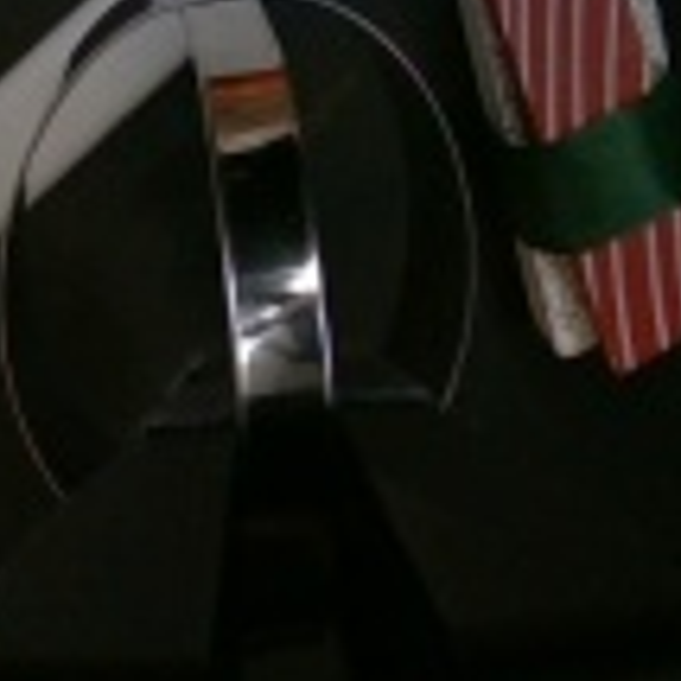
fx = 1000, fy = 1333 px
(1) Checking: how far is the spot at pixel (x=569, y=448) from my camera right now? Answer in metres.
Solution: I'd estimate 0.257 meters.
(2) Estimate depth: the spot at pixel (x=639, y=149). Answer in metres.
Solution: The depth is 0.217 meters.
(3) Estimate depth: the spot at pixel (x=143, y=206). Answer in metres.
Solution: 0.218 meters from the camera.
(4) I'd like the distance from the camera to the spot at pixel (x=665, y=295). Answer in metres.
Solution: It's roughly 0.227 meters from the lens.
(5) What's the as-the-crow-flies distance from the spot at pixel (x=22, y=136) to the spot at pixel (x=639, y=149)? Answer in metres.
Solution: I get 0.132 meters.
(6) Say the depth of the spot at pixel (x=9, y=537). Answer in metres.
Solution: That's 0.225 meters.
